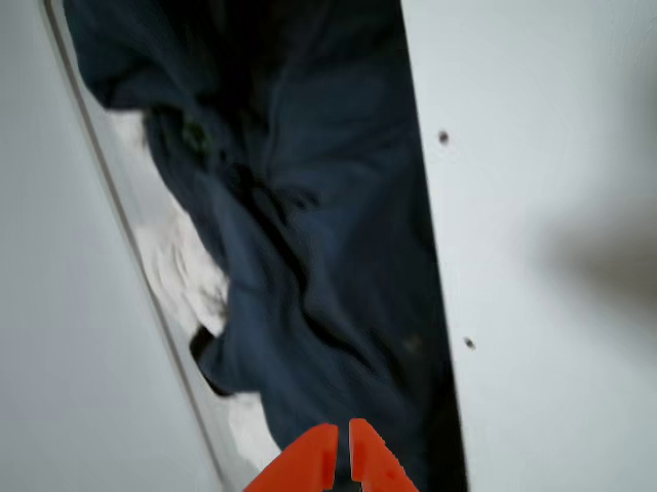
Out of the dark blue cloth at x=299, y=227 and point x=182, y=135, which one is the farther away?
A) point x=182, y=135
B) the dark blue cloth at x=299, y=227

A

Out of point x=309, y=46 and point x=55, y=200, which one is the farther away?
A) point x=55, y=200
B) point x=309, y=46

A

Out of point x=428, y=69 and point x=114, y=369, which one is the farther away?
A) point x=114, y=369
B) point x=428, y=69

A

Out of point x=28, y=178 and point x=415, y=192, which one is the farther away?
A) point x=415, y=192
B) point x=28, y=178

B

